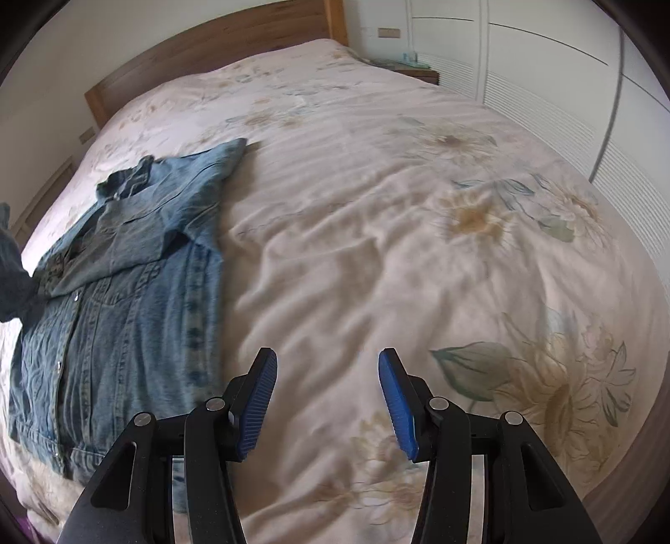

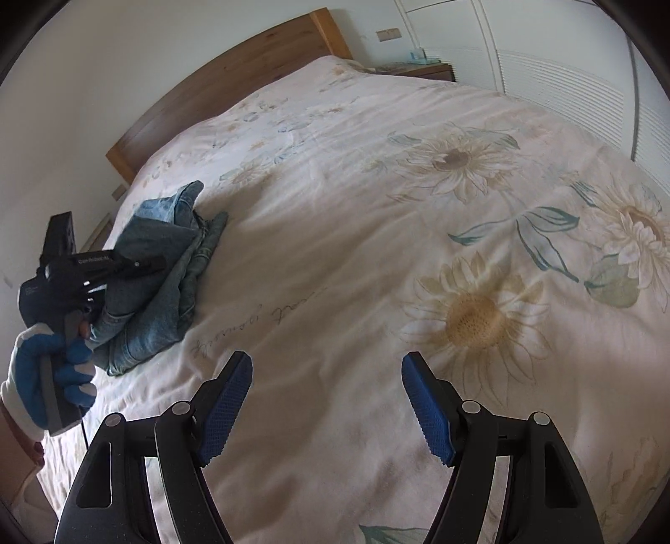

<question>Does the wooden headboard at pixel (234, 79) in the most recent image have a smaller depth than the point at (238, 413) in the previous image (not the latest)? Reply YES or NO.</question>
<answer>NO</answer>
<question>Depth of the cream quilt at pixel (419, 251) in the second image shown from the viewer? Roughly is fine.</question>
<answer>18 cm</answer>
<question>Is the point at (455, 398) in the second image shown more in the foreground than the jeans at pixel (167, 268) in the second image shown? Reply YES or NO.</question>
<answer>YES</answer>
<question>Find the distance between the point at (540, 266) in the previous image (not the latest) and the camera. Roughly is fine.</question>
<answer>18 cm</answer>
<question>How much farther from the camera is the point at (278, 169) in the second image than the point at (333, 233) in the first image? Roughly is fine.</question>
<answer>16 cm</answer>
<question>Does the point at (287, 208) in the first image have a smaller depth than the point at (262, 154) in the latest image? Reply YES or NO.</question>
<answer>YES</answer>
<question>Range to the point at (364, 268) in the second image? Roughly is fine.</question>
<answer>19 cm</answer>
